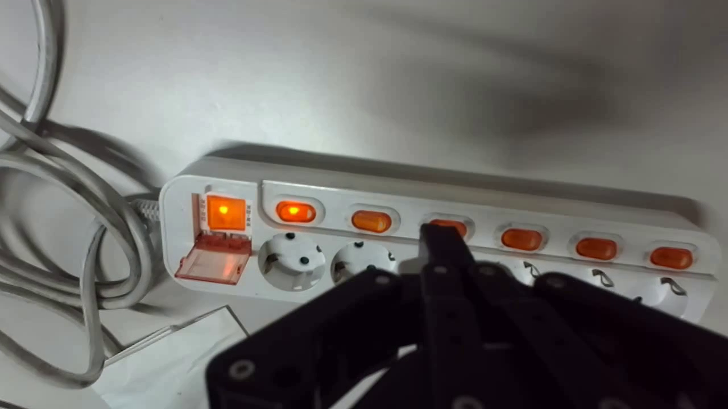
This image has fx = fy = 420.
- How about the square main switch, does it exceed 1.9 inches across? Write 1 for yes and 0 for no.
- 0
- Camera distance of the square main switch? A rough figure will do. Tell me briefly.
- Its depth is about 9 inches.
